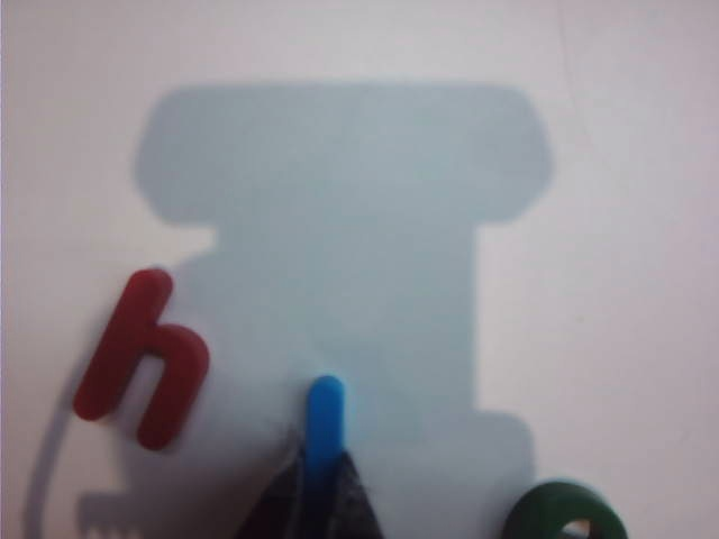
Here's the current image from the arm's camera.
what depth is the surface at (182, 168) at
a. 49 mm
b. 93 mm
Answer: b.
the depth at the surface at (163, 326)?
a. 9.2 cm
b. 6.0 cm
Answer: a.
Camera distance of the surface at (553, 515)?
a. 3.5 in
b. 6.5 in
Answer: a.
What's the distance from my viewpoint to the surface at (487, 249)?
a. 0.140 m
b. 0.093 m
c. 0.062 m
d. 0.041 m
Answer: b.
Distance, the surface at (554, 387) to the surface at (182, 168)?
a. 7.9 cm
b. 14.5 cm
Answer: a.
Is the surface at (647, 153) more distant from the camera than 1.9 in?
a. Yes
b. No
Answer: a.
